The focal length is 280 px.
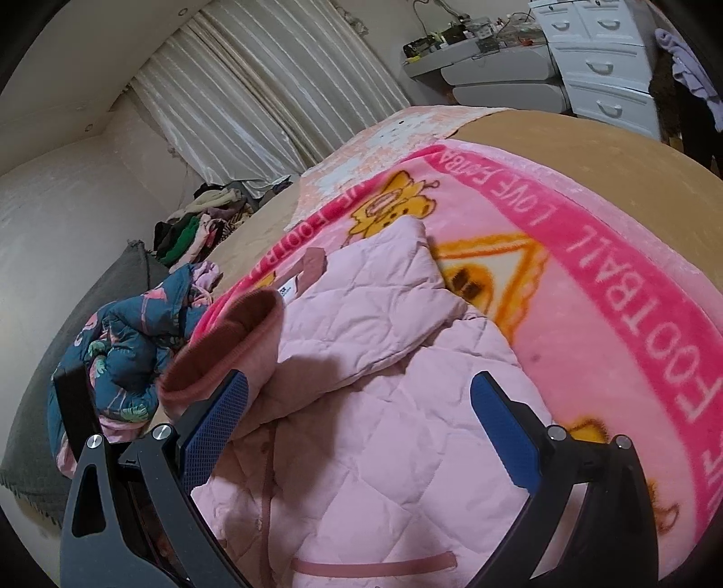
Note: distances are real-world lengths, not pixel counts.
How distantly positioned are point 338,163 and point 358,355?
1152 mm

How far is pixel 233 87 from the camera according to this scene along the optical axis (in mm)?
1847

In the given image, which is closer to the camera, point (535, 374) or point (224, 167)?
point (535, 374)

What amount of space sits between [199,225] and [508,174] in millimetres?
2221

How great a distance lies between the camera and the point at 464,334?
0.228 meters

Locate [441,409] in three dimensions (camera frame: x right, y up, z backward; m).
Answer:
(0.064, -0.087, -0.197)

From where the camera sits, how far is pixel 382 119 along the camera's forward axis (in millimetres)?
2327

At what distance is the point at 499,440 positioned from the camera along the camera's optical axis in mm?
80

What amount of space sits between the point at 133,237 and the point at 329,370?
272.1 cm

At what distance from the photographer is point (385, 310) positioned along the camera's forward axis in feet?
0.929

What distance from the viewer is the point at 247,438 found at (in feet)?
0.992

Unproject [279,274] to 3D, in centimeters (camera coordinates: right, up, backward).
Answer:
(-20.1, 5.7, -67.2)

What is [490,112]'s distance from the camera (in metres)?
0.609

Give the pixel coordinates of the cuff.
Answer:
[227,343]

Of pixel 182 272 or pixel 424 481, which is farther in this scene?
pixel 182 272

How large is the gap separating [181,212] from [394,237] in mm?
2470

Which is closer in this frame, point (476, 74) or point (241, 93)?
point (476, 74)

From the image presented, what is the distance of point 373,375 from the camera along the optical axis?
0.264 meters
